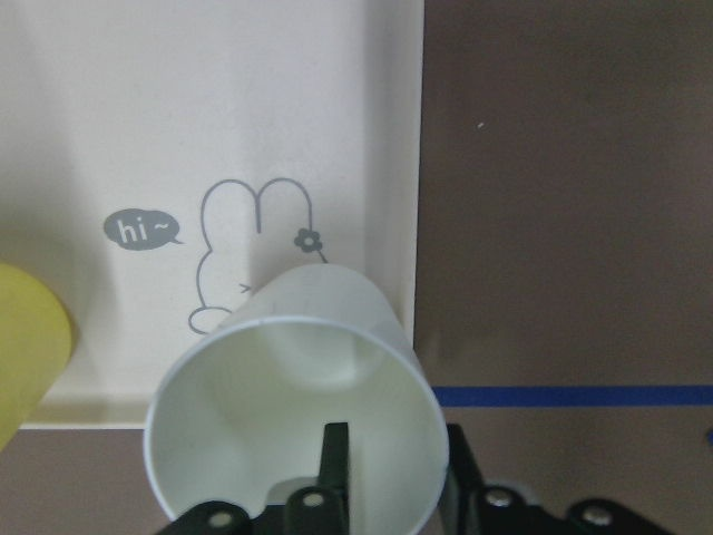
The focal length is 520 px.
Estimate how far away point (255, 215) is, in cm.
19.5
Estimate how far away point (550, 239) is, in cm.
20.1
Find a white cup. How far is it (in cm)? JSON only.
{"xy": [315, 351], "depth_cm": 20.6}
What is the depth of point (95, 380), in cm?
21.5
